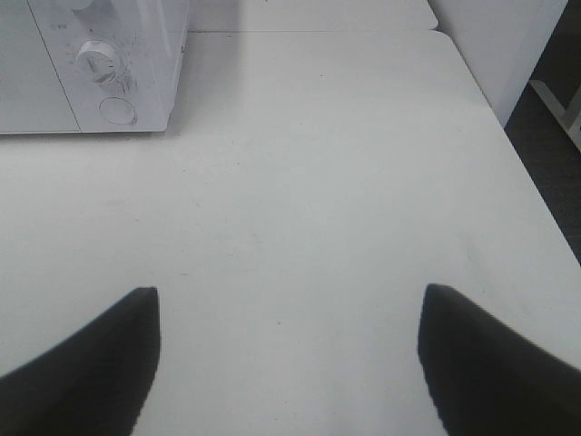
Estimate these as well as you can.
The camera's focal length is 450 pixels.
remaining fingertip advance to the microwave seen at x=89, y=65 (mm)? Roughly 346 mm.
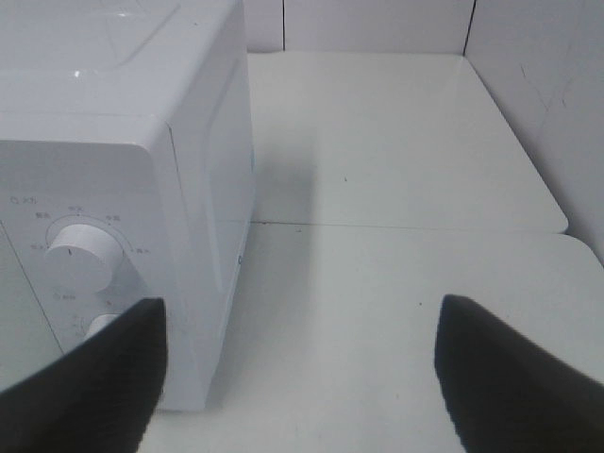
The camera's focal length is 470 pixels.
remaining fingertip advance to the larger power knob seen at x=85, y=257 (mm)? Roughly 128 mm.
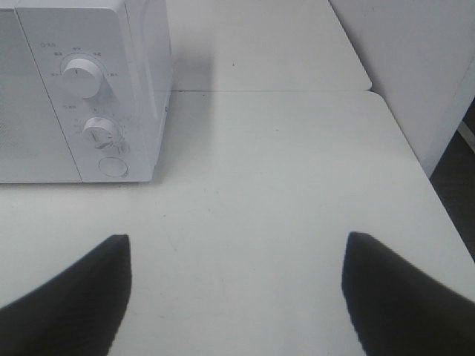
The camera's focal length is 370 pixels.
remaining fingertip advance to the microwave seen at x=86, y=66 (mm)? Roughly 288 mm.
